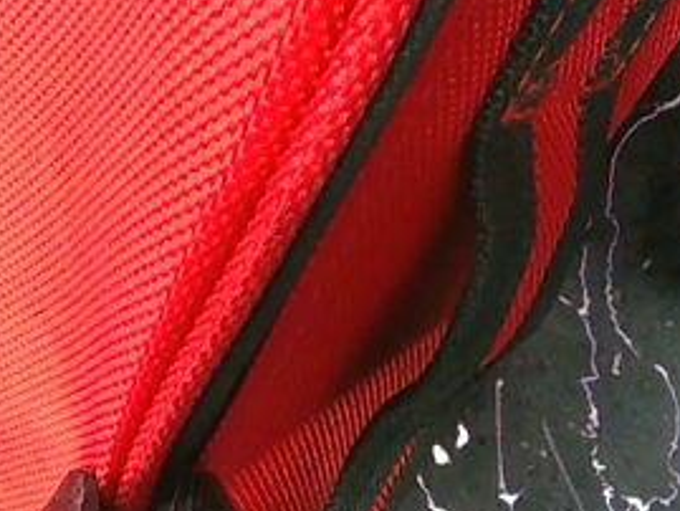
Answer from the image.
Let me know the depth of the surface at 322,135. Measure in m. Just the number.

0.103

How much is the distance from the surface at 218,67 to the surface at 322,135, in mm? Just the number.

15

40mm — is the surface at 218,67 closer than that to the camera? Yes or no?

No.

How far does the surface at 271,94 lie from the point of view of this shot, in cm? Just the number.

10.4

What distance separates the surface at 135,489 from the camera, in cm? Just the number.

12.4

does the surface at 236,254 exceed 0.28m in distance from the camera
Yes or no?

No.

